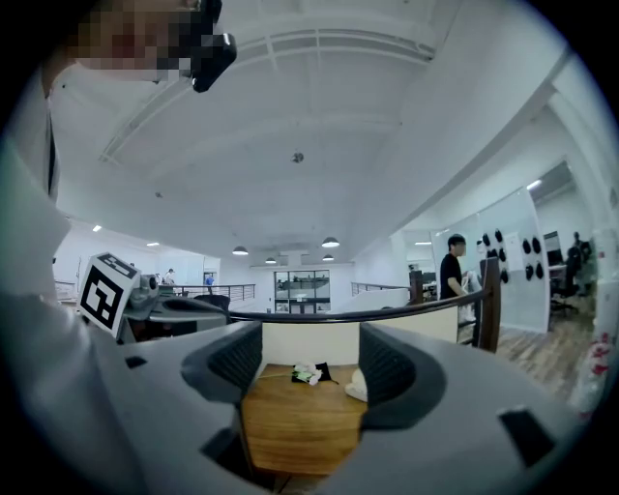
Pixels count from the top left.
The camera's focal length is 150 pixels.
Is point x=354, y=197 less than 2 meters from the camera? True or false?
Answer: False
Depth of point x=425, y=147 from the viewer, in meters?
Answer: About 1.362 meters
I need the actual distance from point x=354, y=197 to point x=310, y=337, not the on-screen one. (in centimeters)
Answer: About 418.1 centimeters
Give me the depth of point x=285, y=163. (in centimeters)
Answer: About 283.4 centimeters
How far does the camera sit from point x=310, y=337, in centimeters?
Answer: About 76.7 centimeters
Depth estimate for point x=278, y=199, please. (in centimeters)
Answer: About 411.1 centimeters
